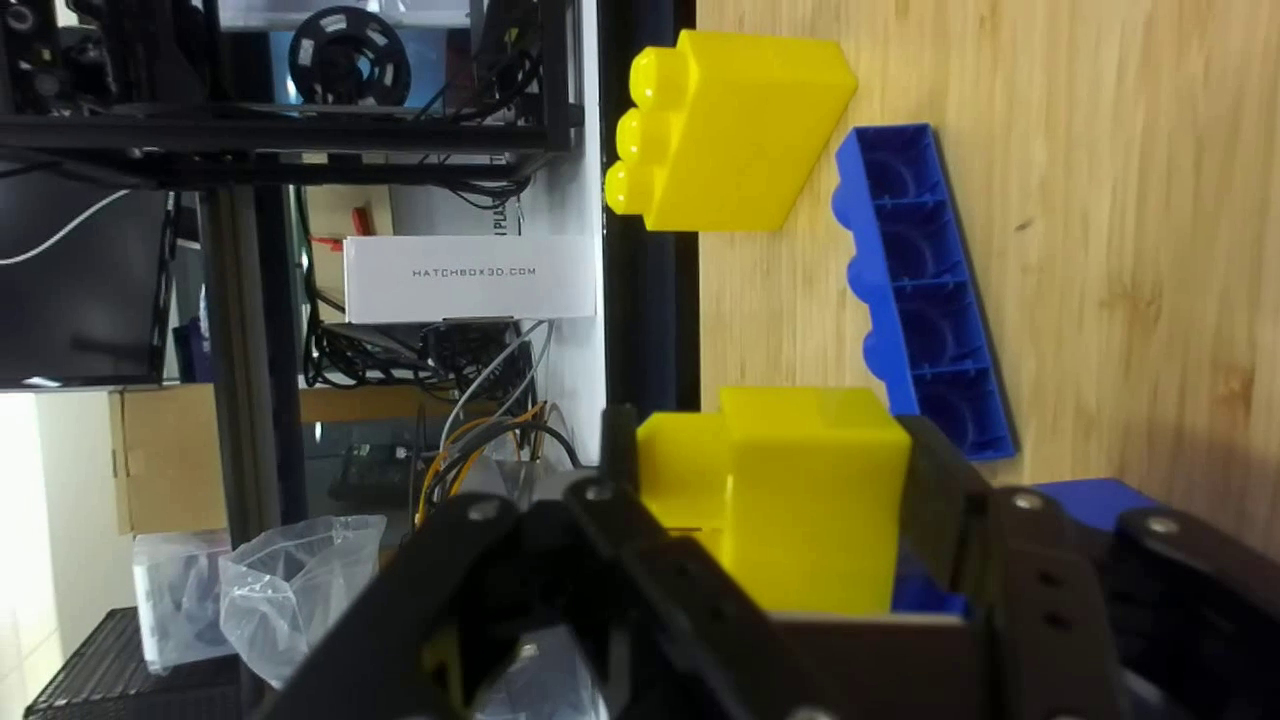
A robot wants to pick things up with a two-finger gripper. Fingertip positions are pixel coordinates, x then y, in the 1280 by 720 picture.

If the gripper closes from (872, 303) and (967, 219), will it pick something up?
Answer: Yes

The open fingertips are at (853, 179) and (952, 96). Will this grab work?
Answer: No

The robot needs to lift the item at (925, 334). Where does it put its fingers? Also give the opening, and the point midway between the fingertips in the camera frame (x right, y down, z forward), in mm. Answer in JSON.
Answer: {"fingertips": [[861, 306], [982, 200]], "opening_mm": 83, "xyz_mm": [109, -41, 293]}

